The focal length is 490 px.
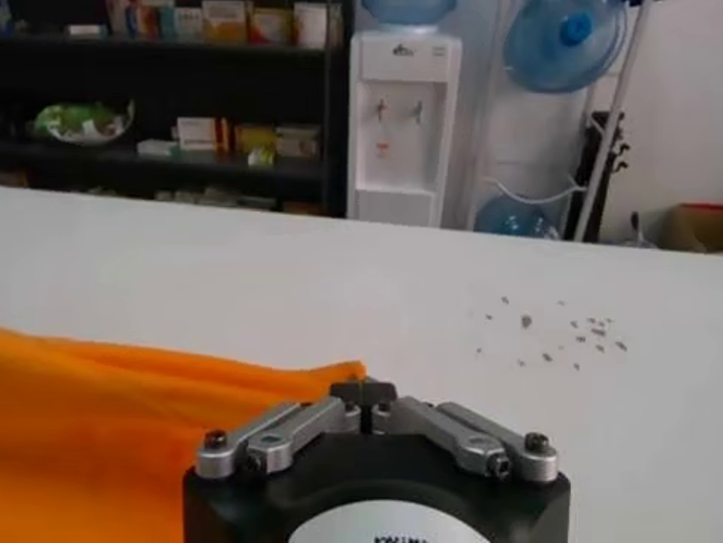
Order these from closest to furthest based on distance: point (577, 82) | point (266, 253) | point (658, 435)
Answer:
point (658, 435)
point (266, 253)
point (577, 82)

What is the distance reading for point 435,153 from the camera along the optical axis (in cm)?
144.2

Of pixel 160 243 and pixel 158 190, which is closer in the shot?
pixel 160 243

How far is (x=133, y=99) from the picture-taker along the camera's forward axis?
5.927ft

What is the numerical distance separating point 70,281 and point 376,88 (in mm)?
1098

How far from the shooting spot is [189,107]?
1.792 m

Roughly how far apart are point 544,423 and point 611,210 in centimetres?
173.3

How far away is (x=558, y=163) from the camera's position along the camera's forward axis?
5.739 feet

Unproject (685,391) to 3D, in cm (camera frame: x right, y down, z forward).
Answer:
(22.2, 8.2, 34.1)

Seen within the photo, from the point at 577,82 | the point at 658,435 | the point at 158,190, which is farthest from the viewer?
the point at 158,190

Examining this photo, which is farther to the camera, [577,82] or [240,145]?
[240,145]

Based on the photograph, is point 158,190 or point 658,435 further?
point 158,190

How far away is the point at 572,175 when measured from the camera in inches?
69.23

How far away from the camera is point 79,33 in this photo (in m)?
1.602

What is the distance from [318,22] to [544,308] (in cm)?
125.2

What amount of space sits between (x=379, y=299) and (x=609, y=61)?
1121mm

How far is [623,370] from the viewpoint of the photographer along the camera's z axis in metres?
0.356

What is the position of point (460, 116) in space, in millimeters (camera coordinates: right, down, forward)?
(340, -536, 1693)

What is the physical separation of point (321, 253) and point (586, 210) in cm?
122.4

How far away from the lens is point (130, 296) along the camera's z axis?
0.411m

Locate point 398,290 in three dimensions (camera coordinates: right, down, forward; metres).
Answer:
(0.032, 0.017, 0.432)

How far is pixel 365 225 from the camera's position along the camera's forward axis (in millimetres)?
538

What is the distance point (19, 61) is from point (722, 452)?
7.631 feet
